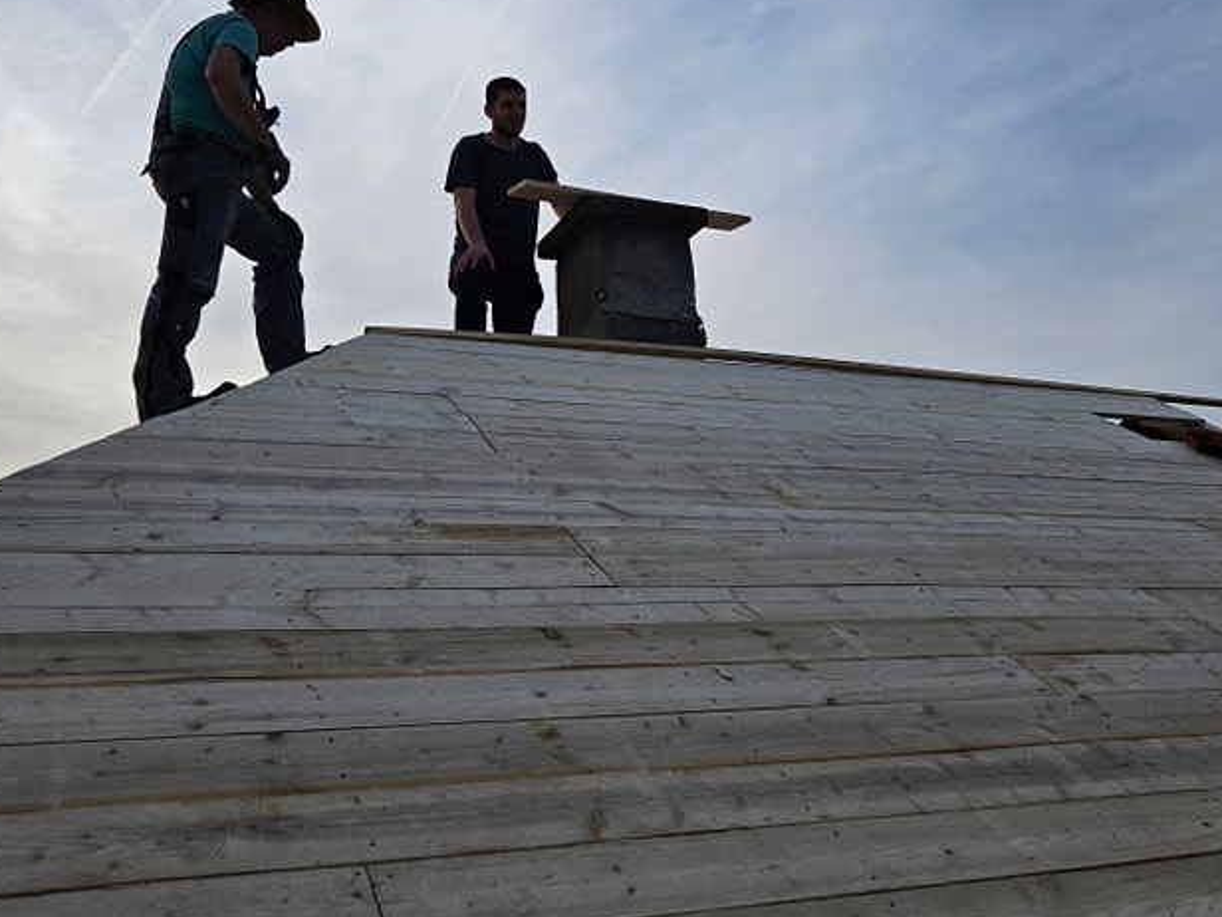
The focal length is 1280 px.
Depth of the dark work trousers at x=201, y=261 from the viewer? Answer in a sentence.
The distance between the camera and the dark work trousers at x=201, y=261 comes out to 16.0ft.

Where along the depth axis is the silhouetted figure at x=223, y=193, counting from the camera? Answer in a sentence.
Measured from the camera, the silhouetted figure at x=223, y=193 is 16.3ft away.

The silhouetted figure at x=223, y=193 to the dark work trousers at x=201, y=261, how far? Answer in a sentence.
A string stretched from the silhouetted figure at x=223, y=193 to the dark work trousers at x=201, y=261 would measure 0.9ft.

What's the real length of the dark work trousers at x=201, y=261, longest dimension? Answer in a sentence.
The length of the dark work trousers at x=201, y=261 is about 3.3ft.

